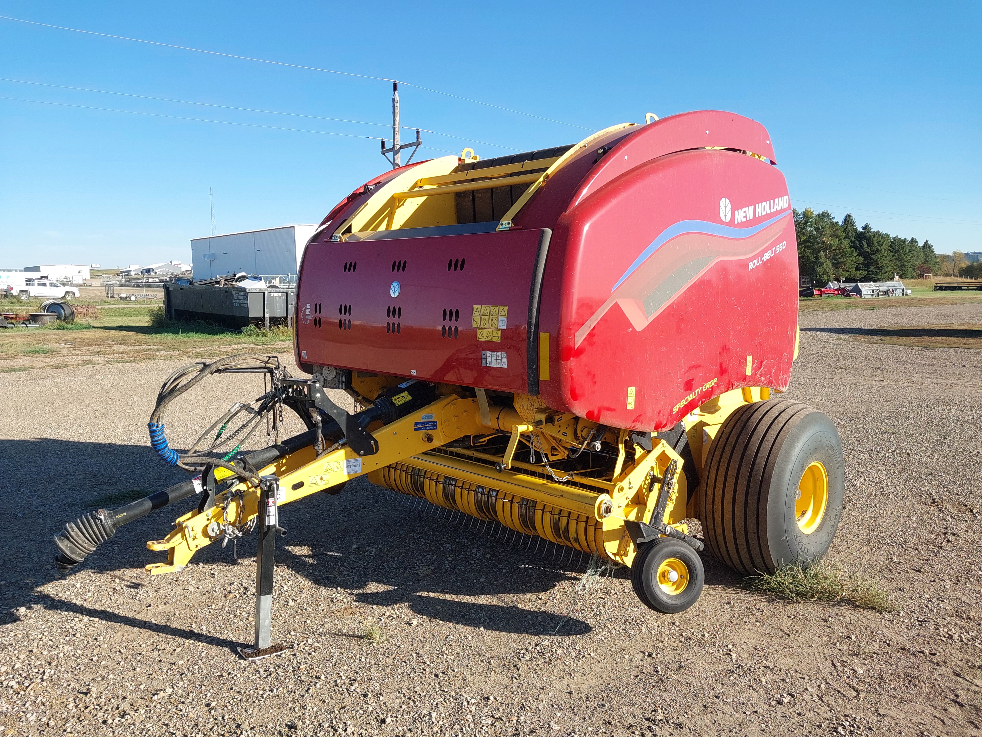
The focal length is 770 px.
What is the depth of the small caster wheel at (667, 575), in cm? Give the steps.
Opposite edges: (667, 537), (667, 613)
Physical size ≈ 37.9 cm
Size in the image = 613 - 537 = 76 px
Distance = focal length × physical size / size in the image = 770 × 37.9 / 76 = 384.0 cm
